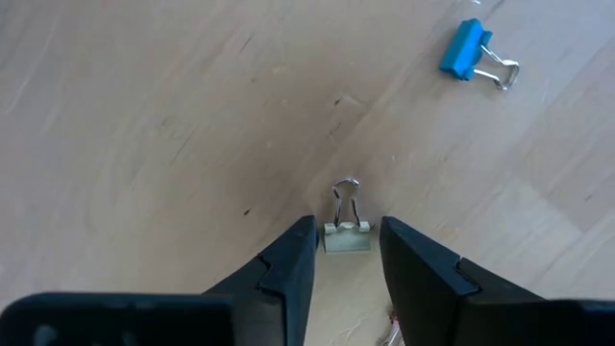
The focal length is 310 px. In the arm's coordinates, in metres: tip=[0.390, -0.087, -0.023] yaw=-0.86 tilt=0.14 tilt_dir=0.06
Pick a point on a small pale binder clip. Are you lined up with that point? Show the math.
Small pale binder clip: at (347, 231)
Where the gripper would land: (339, 230)
Offset right in the image ~ 0.001 m
Offset up in the image ~ 0.004 m
Image right, in the arm's axes = (cos(yaw), sin(yaw)) = (cos(-0.86), sin(-0.86)) = (0.652, -0.758)
Image up, in the arm's axes = (-sin(yaw), cos(yaw)) = (0.758, 0.652)
Move = offset right * image right + offset up * image up = 0.001 * (0.652, -0.758) + 0.004 * (0.758, 0.652) = (0.004, 0.002) m
Target = tip + move = (0.390, -0.087) + (0.004, 0.002) = (0.394, -0.085) m
Length of the move = sqrt(0.004**2 + 0.002**2) = 0.004 m
Lined up (within 0.02 m)? 0.004 < 0.02, so yes
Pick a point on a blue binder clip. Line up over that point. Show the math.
Blue binder clip: at (465, 50)
Where the gripper would land: (339, 230)
Offset right in the image ~ 0.031 m
Offset up in the image ~ 0.058 m
Image right, in the arm's axes = (cos(yaw), sin(yaw)) = (cos(-0.86), sin(-0.86)) = (0.652, -0.758)
Image up, in the arm's axes = (-sin(yaw), cos(yaw)) = (0.758, 0.652)
Move = offset right * image right + offset up * image up = 0.031 * (0.652, -0.758) + 0.058 * (0.758, 0.652) = (0.064, 0.014) m
Target = tip + move = (0.390, -0.087) + (0.064, 0.014) = (0.454, -0.073) m
Length of the move = sqrt(0.064**2 + 0.014**2) = 0.066 m
Lined up before the move (within 0.02 m)? 0.066 >= 0.02, so no
